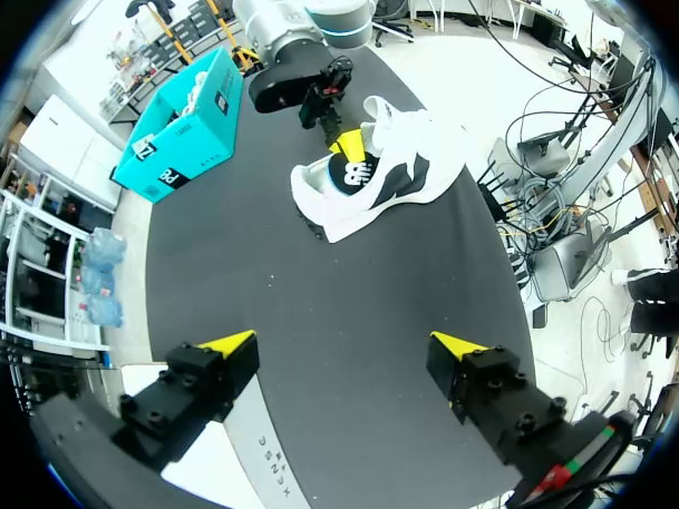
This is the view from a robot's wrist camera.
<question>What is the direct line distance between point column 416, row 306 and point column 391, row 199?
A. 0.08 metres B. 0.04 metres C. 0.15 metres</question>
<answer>C</answer>
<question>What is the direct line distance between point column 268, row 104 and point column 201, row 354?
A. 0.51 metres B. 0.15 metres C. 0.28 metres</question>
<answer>C</answer>
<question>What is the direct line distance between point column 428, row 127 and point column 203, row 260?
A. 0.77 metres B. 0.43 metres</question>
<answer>B</answer>
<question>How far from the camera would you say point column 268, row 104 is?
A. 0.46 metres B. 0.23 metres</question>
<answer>B</answer>
